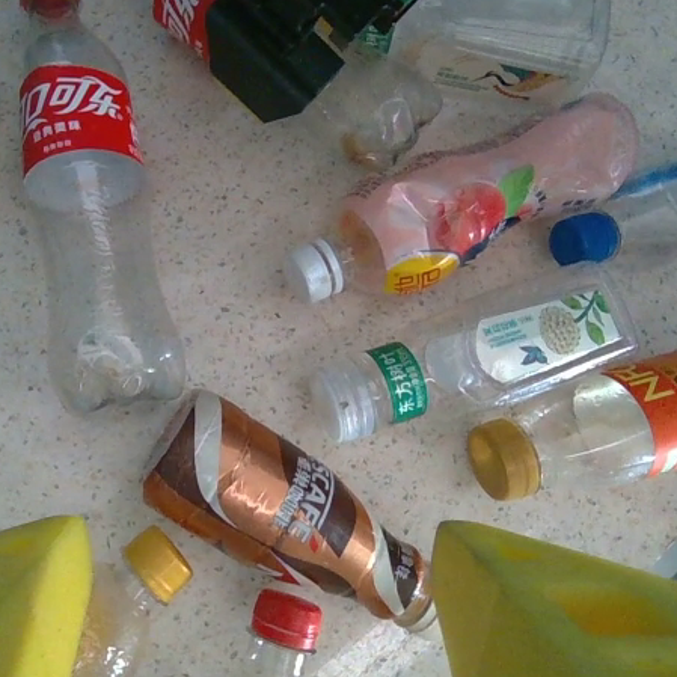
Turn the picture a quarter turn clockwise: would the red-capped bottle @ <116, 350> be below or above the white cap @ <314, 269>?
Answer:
Above
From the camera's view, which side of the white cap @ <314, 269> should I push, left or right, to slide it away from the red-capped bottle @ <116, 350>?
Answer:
Left
